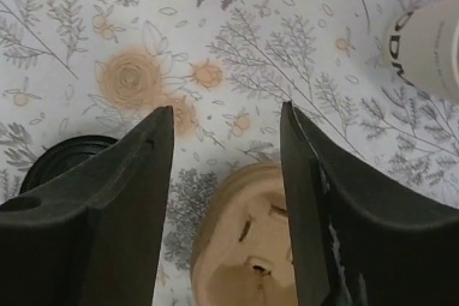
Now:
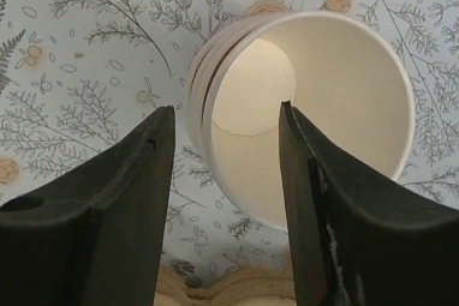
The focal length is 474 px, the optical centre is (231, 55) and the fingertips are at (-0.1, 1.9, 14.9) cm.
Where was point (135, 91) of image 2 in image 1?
[336, 37]
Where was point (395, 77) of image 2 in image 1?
out of view
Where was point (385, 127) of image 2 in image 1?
out of view
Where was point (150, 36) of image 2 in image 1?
out of view
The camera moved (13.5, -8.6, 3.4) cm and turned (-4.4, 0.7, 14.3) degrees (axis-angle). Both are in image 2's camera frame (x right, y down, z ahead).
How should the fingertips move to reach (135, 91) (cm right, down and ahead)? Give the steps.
Match in image 1: (336, 37)
Lens distortion: small
With the camera's turn undone = (336, 37) rotated by (4.4, -0.7, -14.3) degrees = (319, -24)
Shift in x = 319 - 135 = 184 px
Pixels from centre = 319 - 231 = 88 px
Depth = (focal length * move right - pixels from centre * move ahead) / shift = (474 * 13.5 - 88 * 3.4) / 184 = (6399 - 299.2) / 184 = 6099.8 / 184 = 33.2 cm
Right of the camera = (x - centre x) * depth / focal length = (135 - 231) * 33.2 / 474 = -6.7 cm
Down from the camera = (y - centre y) * depth / focal length = (91 - 55) * 33.2 / 474 = 2.5 cm
From the fingertips = (right, down, depth) - fingertips = (-6.7, 2.5, 33.2) - (-0.1, 1.9, 14.9) = (-6.6, 0.6, 18.3) cm
Would closing now pinch that exact spot? no
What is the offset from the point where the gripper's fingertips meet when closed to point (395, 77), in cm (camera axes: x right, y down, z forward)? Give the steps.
Match in image 1: out of view, so can't triangulate
Estimated depth ≈ 20.8 cm
Right of the camera = (x - centre x) * depth / focal length = (395 - 231) * 20.8 / 474 = 7.2 cm
Down from the camera = (y - centre y) * depth / focal length = (77 - 55) * 20.8 / 474 = 1.0 cm
From the fingertips = (right, down, depth) - fingertips = (7.2, 1.0, 20.8) - (-0.1, 1.9, 14.9) = (7.3, -0.9, 5.9) cm
Would closing now pinch that exact spot? no
